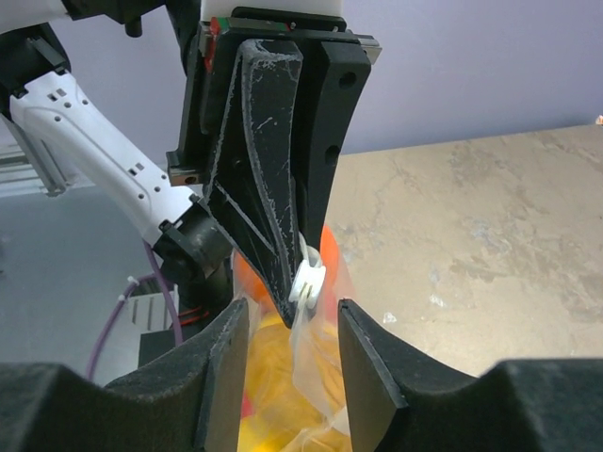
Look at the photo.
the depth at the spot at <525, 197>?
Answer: about 26 in
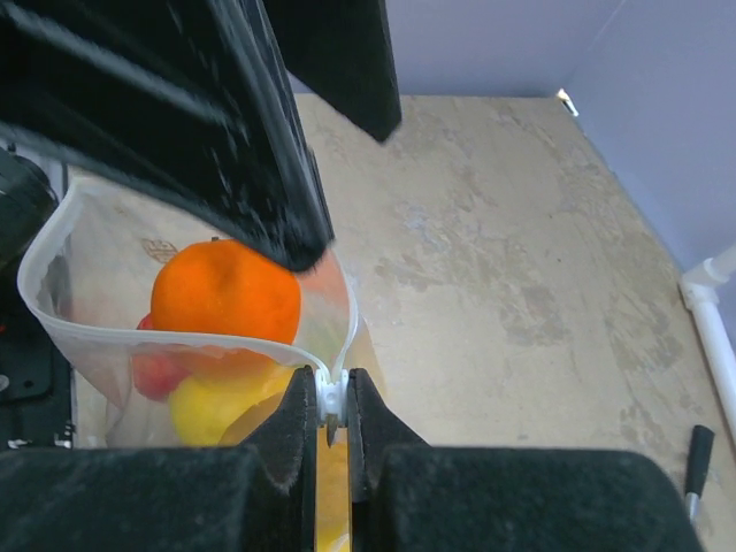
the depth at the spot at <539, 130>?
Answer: about 30 in
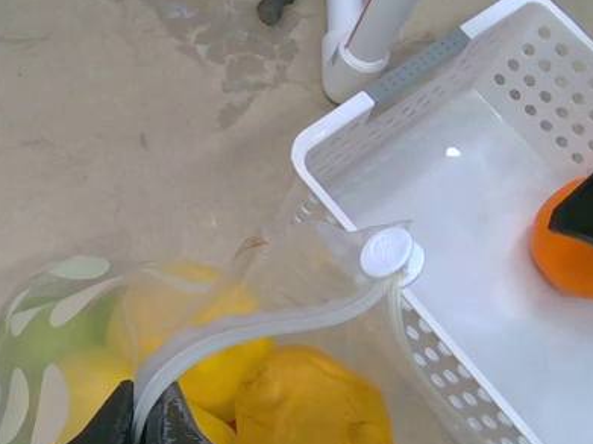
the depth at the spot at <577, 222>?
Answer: about 14 in
